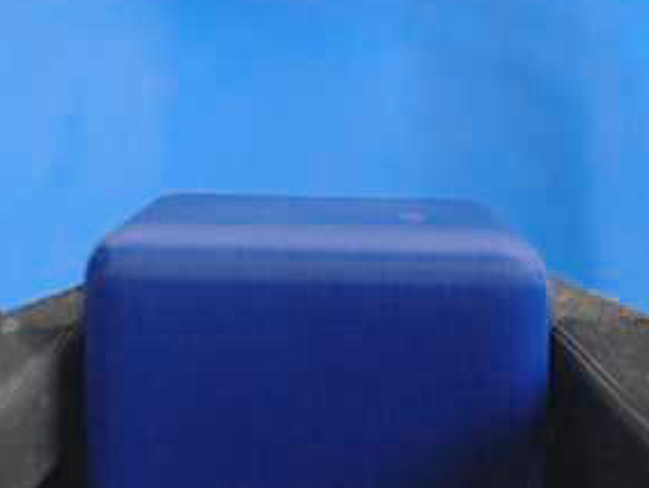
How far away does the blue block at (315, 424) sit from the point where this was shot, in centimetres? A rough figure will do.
13 centimetres.
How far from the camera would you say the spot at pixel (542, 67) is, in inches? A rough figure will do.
23 inches.
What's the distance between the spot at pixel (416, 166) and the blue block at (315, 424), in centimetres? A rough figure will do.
41 centimetres.
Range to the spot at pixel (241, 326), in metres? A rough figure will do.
0.13 metres.
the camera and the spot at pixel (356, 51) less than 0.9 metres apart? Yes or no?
Yes.
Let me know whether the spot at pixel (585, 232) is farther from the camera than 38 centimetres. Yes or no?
Yes.
